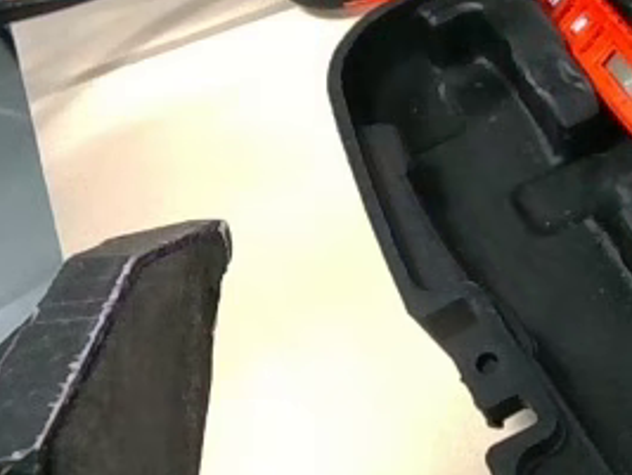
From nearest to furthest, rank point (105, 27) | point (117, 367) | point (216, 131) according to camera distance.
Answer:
1. point (117, 367)
2. point (216, 131)
3. point (105, 27)

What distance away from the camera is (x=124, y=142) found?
1.023ft

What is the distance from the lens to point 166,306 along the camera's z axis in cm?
8.4

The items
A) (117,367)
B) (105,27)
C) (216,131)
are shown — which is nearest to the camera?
(117,367)

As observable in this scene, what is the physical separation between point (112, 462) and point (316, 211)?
200 mm

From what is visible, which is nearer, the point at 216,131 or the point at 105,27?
the point at 216,131

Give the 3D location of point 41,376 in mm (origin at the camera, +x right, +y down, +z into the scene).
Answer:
(-19, 10, 68)

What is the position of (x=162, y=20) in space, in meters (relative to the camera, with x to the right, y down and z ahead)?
(-0.054, -0.077, 0.343)

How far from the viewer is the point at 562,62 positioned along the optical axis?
0.242m

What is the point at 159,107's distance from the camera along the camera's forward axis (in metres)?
0.316

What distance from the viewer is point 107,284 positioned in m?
0.077

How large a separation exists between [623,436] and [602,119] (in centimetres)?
8.6

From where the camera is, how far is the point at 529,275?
21.7 cm

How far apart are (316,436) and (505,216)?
7.1 cm

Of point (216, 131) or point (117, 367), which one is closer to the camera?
point (117, 367)

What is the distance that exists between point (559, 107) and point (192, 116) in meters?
0.125

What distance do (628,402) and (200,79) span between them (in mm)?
185

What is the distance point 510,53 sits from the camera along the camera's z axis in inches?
9.84

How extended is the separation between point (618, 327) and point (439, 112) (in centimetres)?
8.5

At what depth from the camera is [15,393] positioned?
67mm

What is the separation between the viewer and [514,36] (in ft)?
0.825

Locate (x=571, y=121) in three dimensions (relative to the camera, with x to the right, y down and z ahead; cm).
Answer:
(6.5, -3.0, 23.3)
